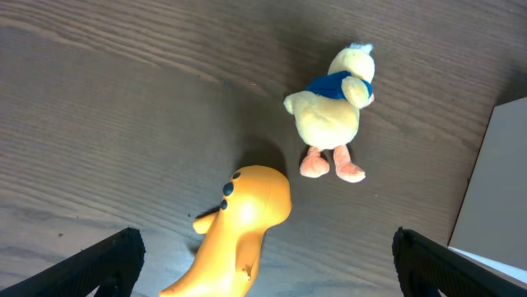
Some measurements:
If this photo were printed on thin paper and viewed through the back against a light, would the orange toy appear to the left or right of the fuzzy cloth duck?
right
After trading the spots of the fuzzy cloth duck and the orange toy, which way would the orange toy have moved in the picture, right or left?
right
